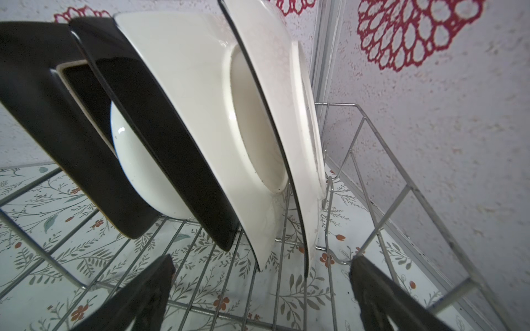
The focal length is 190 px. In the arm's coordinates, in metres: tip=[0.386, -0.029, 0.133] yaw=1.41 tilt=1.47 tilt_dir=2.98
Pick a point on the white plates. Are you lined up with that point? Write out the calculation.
White plates: at (194, 99)
Where the gripper would land if it went straight down: below the picture
Gap right in the picture: about -0.041 m
Gap up in the picture: about 0.068 m
Picture right, in the arm's axes = (cos(yaw), sin(yaw)) = (cos(1.41), sin(1.41)) = (0.160, 0.987)
Picture up, in the arm's axes = (-sin(yaw), cos(yaw)) = (-0.987, 0.160)
Move = gap right * picture right + gap up * picture up = -0.041 * (0.160, 0.987) + 0.068 * (-0.987, 0.160) = (-0.074, -0.030) m
Goal = tip + move = (0.386, -0.029) + (-0.074, -0.030) = (0.312, -0.059) m
Length of the move = sqrt((-0.074)^2 + (-0.030)^2) = 0.080 m
Lined up (within 0.02 m)? 0.080 >= 0.02, so no
